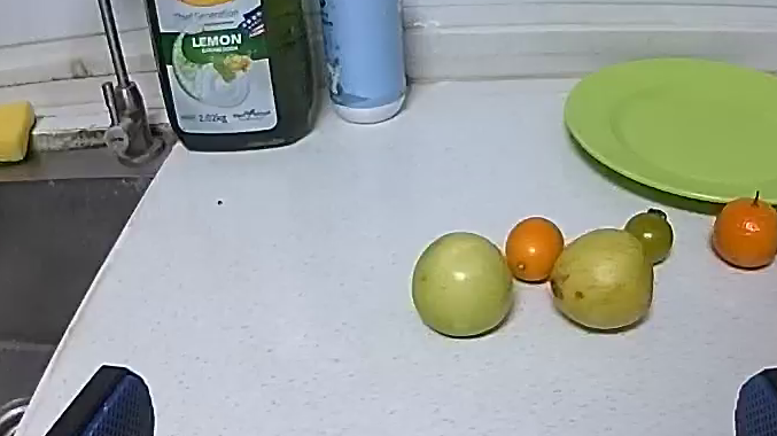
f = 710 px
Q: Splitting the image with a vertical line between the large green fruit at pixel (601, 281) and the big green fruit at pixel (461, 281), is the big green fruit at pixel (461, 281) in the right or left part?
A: left
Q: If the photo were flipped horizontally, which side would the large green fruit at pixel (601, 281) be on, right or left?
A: left
